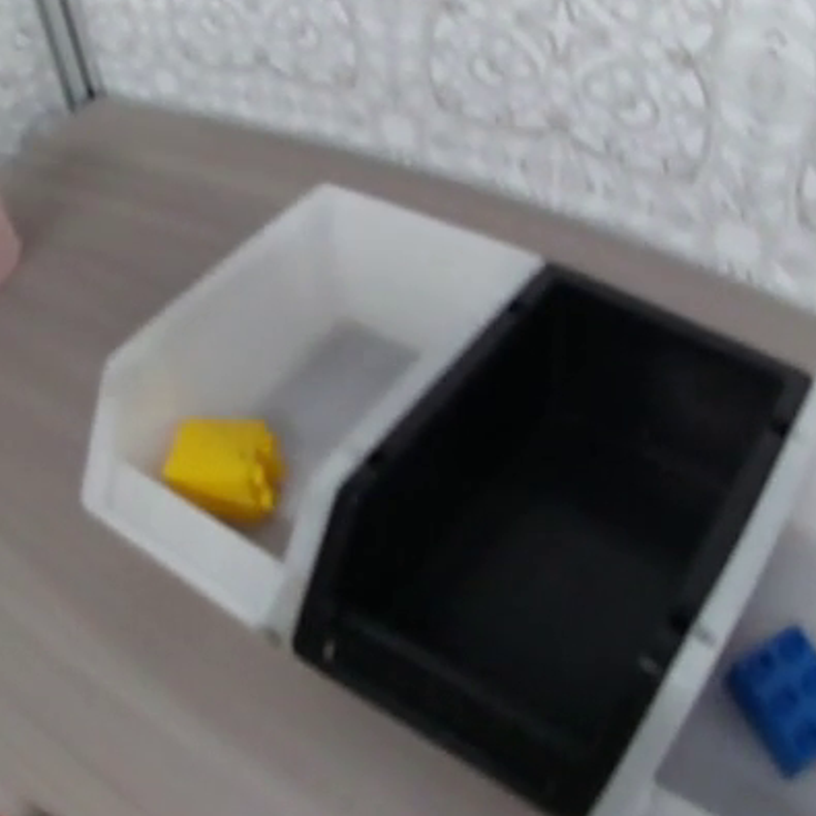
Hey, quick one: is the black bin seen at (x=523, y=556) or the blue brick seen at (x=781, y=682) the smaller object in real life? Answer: blue brick
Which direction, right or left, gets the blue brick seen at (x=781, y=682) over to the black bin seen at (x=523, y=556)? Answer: left
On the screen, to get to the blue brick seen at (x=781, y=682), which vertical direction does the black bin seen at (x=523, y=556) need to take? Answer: down
